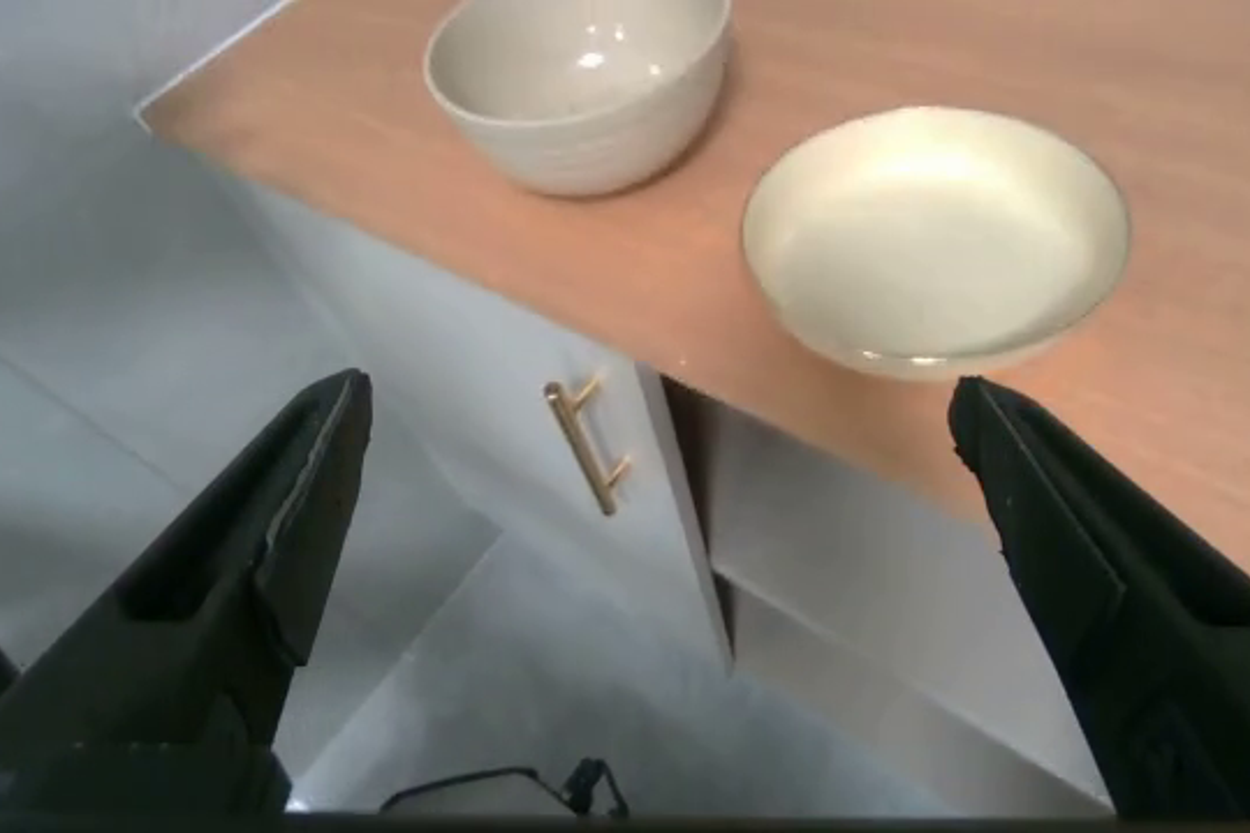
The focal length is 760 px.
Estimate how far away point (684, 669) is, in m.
0.982
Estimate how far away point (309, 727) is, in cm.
100.6
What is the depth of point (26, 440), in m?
0.583
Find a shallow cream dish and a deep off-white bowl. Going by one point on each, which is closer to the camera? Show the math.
Shallow cream dish: at (938, 232), depth ≈ 30.1 cm
Deep off-white bowl: at (577, 84), depth ≈ 39.6 cm
Depths: 30.1 < 39.6
Answer: shallow cream dish
